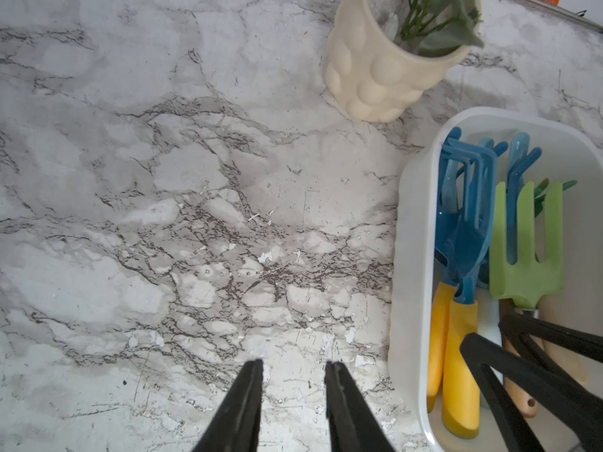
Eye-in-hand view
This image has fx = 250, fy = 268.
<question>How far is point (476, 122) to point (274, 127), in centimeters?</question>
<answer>approximately 16.2 cm</answer>
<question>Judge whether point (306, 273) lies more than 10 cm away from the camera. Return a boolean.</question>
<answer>true</answer>
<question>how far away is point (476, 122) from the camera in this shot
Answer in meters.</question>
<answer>approximately 0.200 m</answer>
